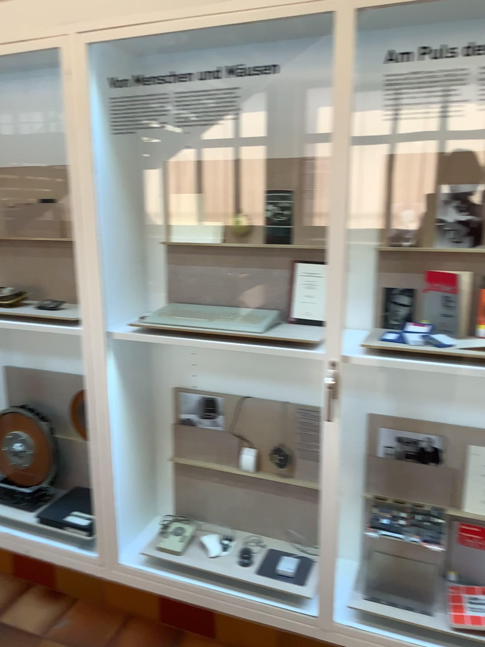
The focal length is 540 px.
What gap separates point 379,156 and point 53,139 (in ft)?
4.55

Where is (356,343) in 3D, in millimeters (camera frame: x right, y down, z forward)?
(403, 96, 1885)

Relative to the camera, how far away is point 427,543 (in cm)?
189

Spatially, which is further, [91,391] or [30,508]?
[30,508]

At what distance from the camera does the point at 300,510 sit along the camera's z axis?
2.19 m

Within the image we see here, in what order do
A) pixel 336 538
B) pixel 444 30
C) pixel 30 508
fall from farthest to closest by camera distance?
pixel 30 508
pixel 336 538
pixel 444 30

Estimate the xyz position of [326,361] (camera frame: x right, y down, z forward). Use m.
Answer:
(0.27, 0.15, 1.74)

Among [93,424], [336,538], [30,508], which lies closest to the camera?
[336,538]

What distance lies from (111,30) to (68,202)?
2.47 ft

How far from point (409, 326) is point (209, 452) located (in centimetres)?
103

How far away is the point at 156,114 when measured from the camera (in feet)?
6.90

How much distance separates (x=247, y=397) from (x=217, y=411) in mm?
159

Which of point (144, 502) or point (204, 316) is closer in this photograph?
point (204, 316)

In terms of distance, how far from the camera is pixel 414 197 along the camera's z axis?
71.7 inches

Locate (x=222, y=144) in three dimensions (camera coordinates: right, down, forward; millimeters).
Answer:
(-73, -659, 2051)

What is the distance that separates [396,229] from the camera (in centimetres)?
187

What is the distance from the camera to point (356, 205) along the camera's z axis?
75.6 inches

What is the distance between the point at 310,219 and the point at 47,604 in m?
1.88

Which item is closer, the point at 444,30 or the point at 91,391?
the point at 444,30

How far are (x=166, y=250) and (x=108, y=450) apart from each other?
2.71ft

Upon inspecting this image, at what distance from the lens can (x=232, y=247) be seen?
207 cm

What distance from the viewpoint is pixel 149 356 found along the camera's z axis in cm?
231

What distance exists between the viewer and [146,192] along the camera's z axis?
216cm
